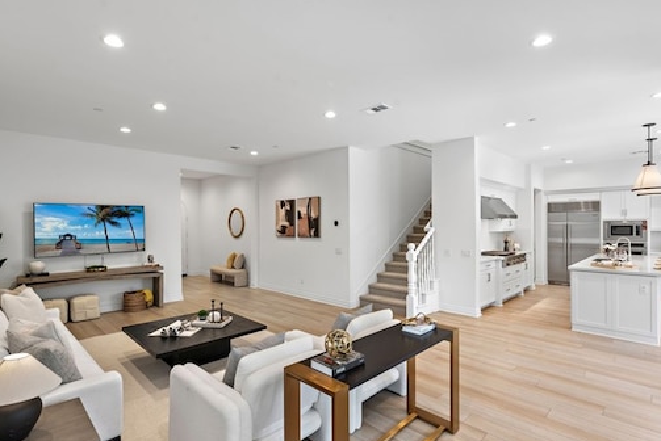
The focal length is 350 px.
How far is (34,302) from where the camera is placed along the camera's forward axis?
3.67m

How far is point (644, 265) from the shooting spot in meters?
4.95

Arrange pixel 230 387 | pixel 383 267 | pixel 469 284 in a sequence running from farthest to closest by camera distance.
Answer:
pixel 383 267 > pixel 469 284 > pixel 230 387

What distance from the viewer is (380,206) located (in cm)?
695

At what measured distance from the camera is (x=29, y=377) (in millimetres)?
1543

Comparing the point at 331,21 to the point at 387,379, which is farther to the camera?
the point at 387,379

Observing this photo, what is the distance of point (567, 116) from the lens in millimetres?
4449

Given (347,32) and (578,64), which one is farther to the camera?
(578,64)

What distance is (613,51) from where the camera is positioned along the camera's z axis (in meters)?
2.76

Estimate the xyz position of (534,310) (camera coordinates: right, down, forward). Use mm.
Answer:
(3499, 1546, 6025)

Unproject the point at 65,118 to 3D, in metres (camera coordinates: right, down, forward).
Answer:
(-3.39, -1.30, 4.59)

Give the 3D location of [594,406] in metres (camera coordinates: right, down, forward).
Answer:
(2.20, 1.55, 2.91)

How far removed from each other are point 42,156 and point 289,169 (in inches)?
160

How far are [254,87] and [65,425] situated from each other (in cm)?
298

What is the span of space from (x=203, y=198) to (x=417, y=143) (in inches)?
244

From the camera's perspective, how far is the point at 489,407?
114 inches

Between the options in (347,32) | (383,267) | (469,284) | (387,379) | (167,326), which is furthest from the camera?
(383,267)

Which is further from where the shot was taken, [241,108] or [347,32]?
[241,108]

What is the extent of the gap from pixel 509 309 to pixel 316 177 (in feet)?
13.8

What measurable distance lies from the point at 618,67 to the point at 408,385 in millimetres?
3244

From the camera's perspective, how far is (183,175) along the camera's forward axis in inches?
360

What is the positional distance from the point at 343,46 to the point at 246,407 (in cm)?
250

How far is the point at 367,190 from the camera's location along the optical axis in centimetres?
665
